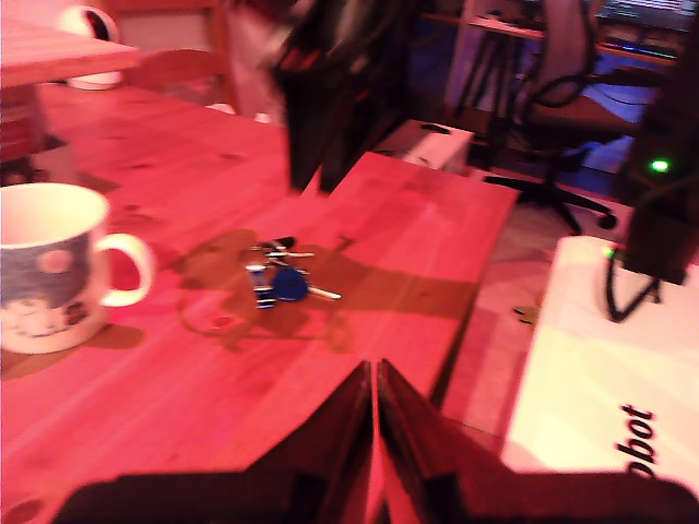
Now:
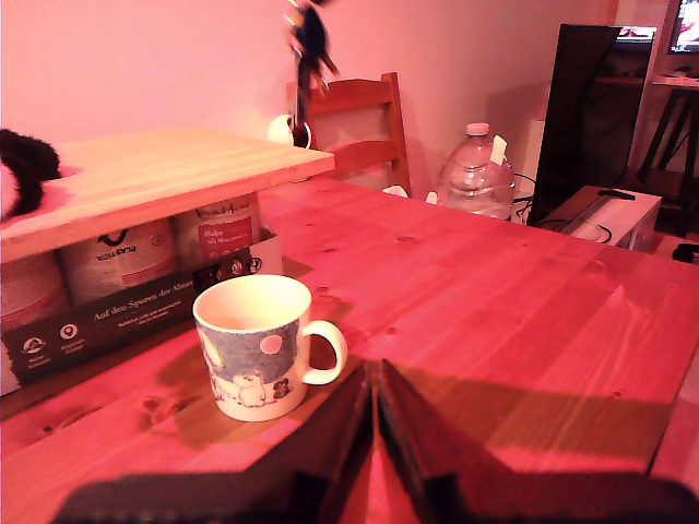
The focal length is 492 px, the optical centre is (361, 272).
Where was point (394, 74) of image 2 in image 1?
out of view
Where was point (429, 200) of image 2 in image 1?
[258, 119]
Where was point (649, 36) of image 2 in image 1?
out of view
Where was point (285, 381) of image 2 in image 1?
[78, 305]
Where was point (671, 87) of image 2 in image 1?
[485, 29]
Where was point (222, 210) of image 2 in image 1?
out of view
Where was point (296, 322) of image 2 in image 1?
[87, 236]
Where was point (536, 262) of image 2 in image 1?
[361, 182]
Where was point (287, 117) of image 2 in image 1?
[85, 9]
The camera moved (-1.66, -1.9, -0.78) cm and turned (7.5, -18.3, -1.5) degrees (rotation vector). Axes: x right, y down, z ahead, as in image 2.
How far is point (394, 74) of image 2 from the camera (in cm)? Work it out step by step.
Same point in image 1: out of view, so can't triangulate
Estimated depth ≈ 129.1 cm
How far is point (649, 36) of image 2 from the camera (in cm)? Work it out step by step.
Same point in image 1: out of view, so can't triangulate
Estimated depth ≈ 190.1 cm
